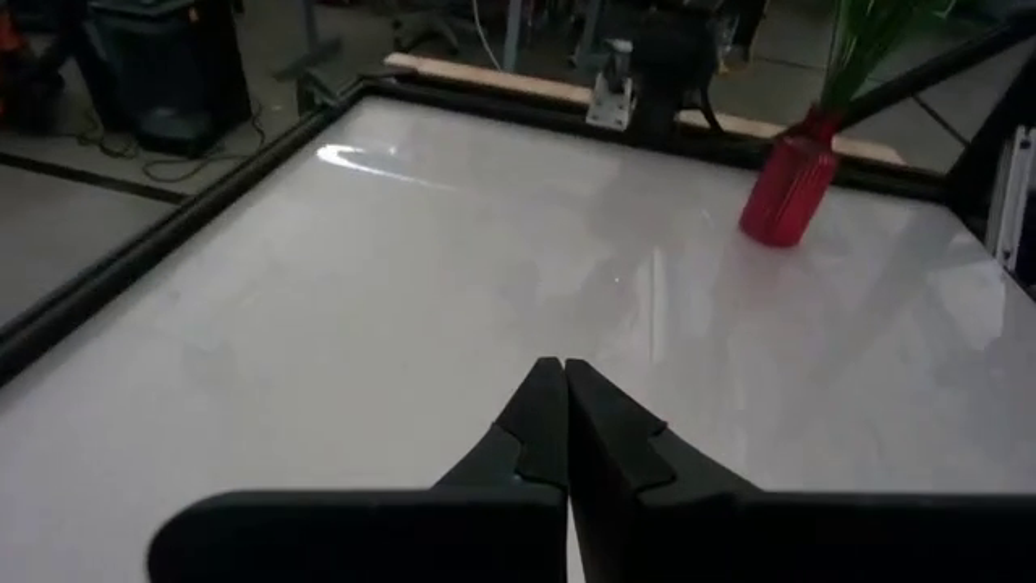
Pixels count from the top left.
Input: If the robot collected items in top-down order as shown in the photo, which of the vase or the clamp would be collected later?
Output: the vase
Input: After a vertical flip (top swapped with bottom), which half of the image would the vase be in, right or left?
Output: right
Input: Does a tool sliding straight from the clamp to the vase move toward the image's right edge?
Output: yes
Input: With two side-by-side cameras at this spot, which would have the bigger pixel offset between views: the vase or the clamp?
Output: the vase
Input: Stretching a string straight from the camera to each, which of the vase or the clamp needs more string?
Output: the clamp
Input: Scrolling through this picture from its upper end, which of the vase or the clamp do you come across first?
Output: the clamp
